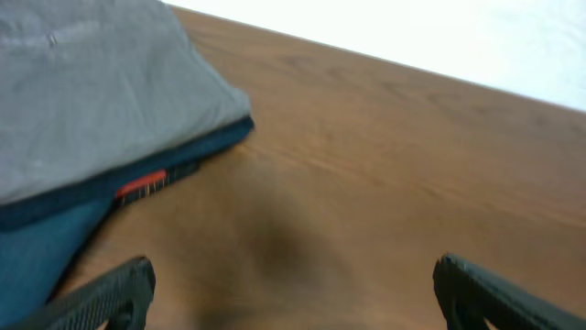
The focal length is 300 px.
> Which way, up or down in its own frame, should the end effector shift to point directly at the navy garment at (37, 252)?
down
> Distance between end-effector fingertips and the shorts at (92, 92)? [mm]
239 millimeters
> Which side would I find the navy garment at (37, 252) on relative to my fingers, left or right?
left
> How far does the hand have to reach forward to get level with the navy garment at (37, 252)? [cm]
10.5 centimeters
